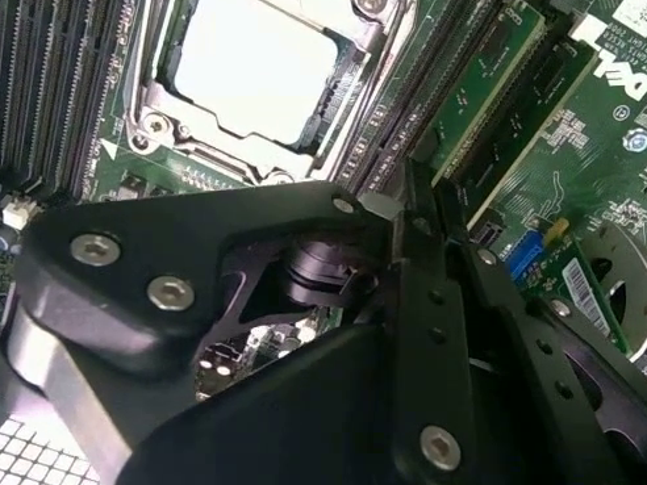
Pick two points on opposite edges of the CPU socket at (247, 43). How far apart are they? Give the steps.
Physical size ~ 7.7 cm
Edge pixels: (142, 19), (387, 77)
Size in the image = sqrt((387 - 142)**2 + (77 - 19)**2) = 252 px
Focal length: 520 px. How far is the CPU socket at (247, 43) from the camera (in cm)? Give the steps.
Depth = focal length * physical size / size in the image = 520 * 7.7 / 252 = 15.9 cm
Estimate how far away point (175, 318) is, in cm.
6.8
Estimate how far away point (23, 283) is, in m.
0.068
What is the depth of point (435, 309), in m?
0.090
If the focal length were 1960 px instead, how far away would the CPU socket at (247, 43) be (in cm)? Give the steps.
Depth = focal length * physical size / size in the image = 1960 * 7.7 / 252 = 59.9 cm
